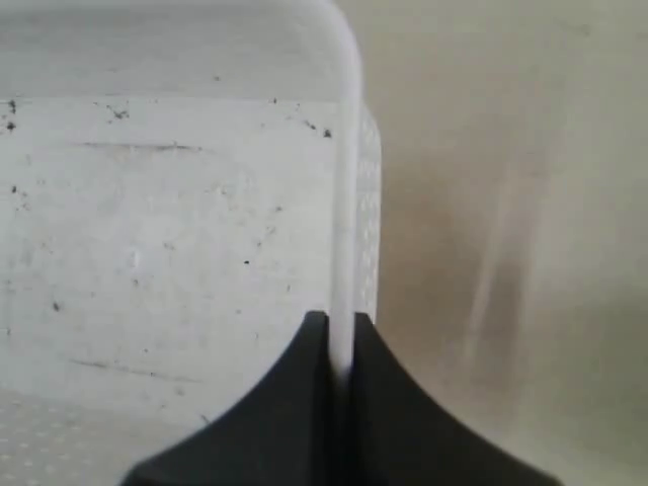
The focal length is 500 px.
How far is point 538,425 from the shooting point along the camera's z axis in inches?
8.00

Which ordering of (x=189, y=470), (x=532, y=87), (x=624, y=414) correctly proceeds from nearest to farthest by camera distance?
(x=189, y=470) < (x=624, y=414) < (x=532, y=87)

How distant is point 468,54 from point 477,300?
117 millimetres

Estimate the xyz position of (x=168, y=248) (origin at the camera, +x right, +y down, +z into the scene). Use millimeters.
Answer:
(-64, 10, 208)

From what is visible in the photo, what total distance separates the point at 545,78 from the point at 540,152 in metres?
0.034

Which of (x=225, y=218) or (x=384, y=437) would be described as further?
(x=225, y=218)

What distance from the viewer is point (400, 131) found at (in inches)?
9.84

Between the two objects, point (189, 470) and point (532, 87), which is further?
point (532, 87)

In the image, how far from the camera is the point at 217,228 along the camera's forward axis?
0.202 metres

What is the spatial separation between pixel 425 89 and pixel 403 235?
0.241 feet

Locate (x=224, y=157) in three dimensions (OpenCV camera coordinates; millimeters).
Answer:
(-39, -26, 198)

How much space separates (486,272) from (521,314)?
0.022 m

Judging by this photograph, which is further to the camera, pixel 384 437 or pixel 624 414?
pixel 624 414

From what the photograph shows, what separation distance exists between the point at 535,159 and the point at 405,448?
0.612 ft

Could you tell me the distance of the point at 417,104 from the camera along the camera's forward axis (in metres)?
0.249

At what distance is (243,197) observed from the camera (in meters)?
0.198

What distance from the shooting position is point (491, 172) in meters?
0.228

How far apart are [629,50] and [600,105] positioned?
0.026 metres

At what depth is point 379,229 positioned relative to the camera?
0.797ft

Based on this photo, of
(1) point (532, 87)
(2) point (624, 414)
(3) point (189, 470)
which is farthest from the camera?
(1) point (532, 87)

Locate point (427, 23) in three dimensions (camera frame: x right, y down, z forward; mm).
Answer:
(53, -100, 252)

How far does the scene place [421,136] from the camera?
245mm

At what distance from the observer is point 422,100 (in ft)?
0.813
